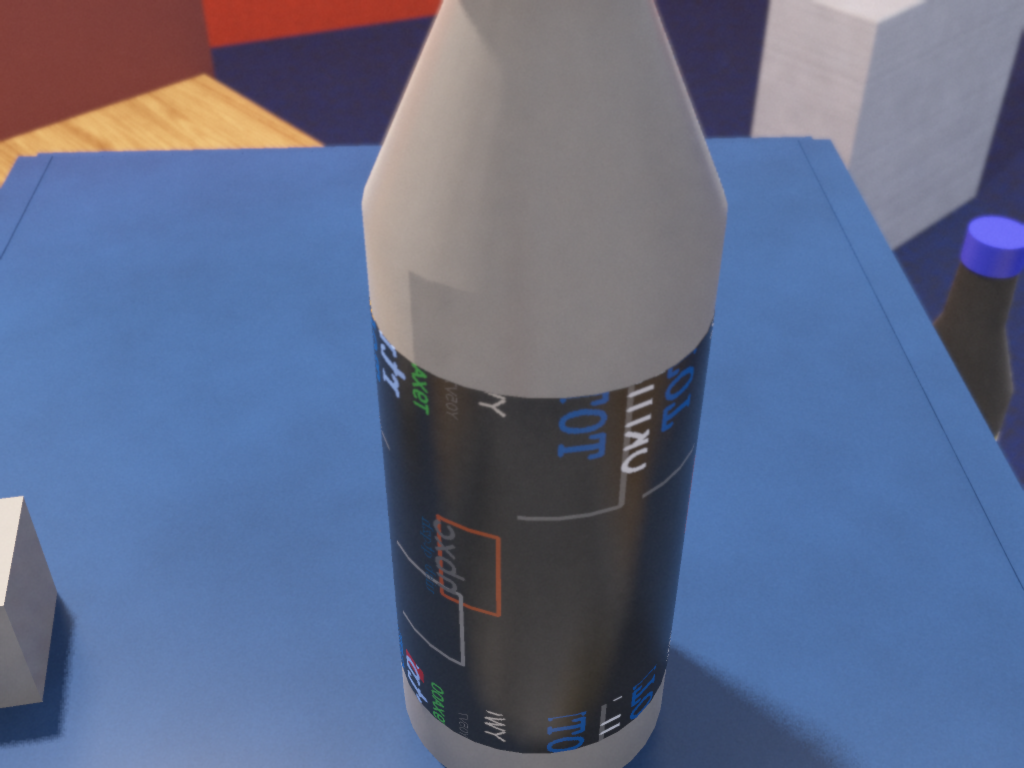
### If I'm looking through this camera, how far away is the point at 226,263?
The depth is 39.3 centimetres.

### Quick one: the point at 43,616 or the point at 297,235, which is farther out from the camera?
The point at 297,235, by depth.

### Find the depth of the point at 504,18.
I'd say 15.6 centimetres.

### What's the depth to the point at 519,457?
That's 18.4 centimetres.

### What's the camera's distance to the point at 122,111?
It's roughly 120.3 centimetres from the lens.

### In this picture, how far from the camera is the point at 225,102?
Maybe 122.0 centimetres.

